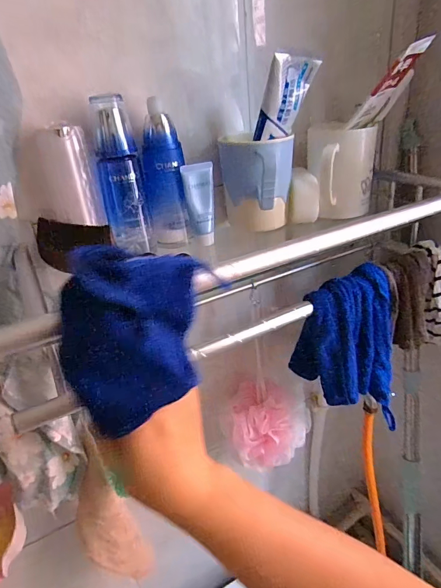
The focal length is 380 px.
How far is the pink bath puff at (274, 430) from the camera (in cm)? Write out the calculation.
Edges: (267, 379), (267, 469)
Real size ≈ 13.6 cm
Apparent size = 469 − 379 = 90 px
Depth = focal length × real size / apparent size = 380 × 13.6 / 90 = 57.4 cm
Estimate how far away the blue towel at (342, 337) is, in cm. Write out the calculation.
Edges: (386, 272), (389, 429)
Real size ≈ 20.1 cm
Apparent size = √((389 − 386)² + (429 − 272)²) = 157 px
Depth = focal length × real size / apparent size = 380 × 20.1 / 157 = 48.6 cm
